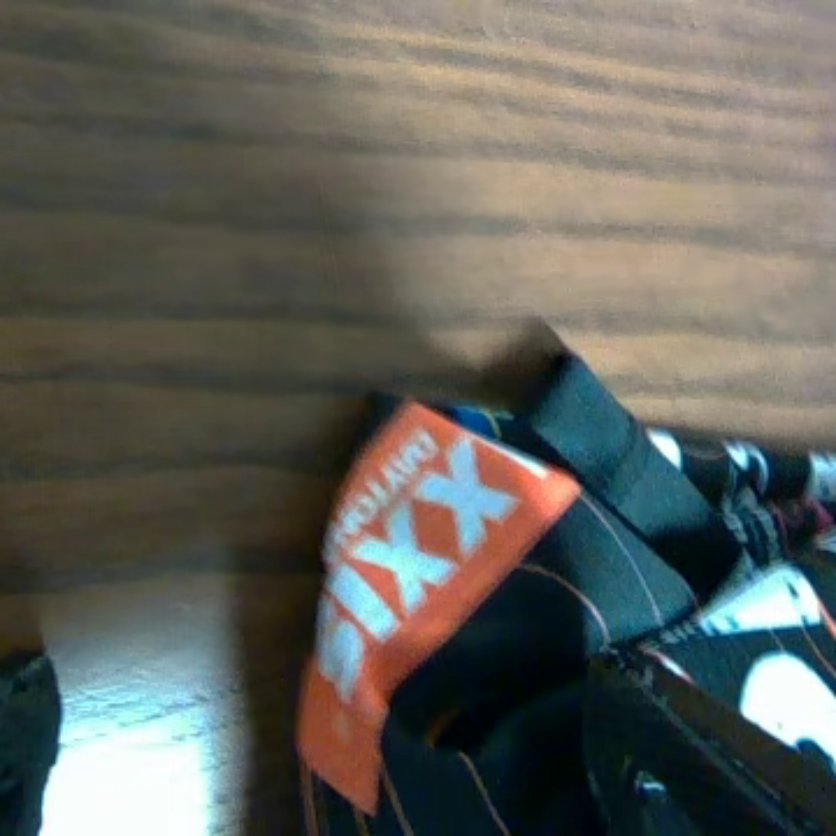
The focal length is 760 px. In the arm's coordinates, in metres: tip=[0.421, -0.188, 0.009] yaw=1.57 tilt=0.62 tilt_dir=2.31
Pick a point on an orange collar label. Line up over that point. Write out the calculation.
Orange collar label: at (449, 507)
Going straight down, the gripper lands at: (315, 686)
Offset right in the picture: about 0.018 m
Offset up in the picture: about 0.022 m
Picture right, in the arm's axes = (cos(yaw), sin(yaw)) = (cos(1.57), sin(1.57)) = (0.001, 1.000)
Picture up, in the arm's axes = (-sin(yaw), cos(yaw)) = (-1.000, 0.001)
Move = offset right * picture right + offset up * picture up = 0.018 * (0.001, 1.000) + 0.022 * (-1.000, 0.001) = (-0.022, 0.018) m
Goal = tip + move = (0.421, -0.188) + (-0.022, 0.018) = (0.399, -0.170) m
Length of the move = sqrt((-0.022)^2 + 0.018^2) = 0.028 m
Lined up to begin with (within 0.02 m)? 0.028 >= 0.02, so no
